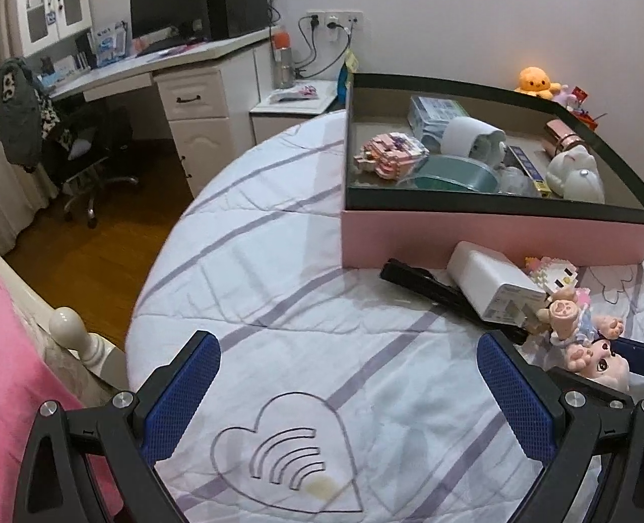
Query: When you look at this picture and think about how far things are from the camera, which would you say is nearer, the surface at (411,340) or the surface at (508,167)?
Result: The surface at (411,340) is the nearer one.
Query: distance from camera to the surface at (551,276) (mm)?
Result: The depth is 150 millimeters.
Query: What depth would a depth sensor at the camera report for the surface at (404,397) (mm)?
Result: Close to 135 millimeters.
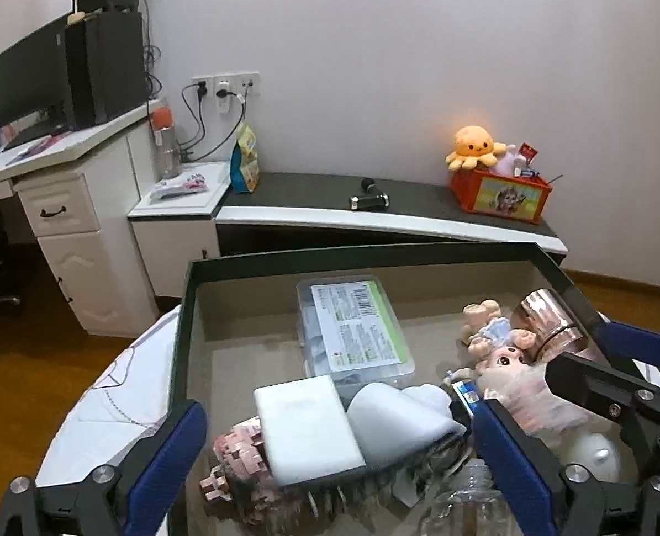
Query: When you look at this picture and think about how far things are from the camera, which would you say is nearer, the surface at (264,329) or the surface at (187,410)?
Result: The surface at (187,410) is the nearer one.
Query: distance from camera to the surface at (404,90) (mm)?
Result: The depth is 1055 millimeters.
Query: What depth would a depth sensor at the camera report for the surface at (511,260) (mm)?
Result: Close to 259 millimeters.
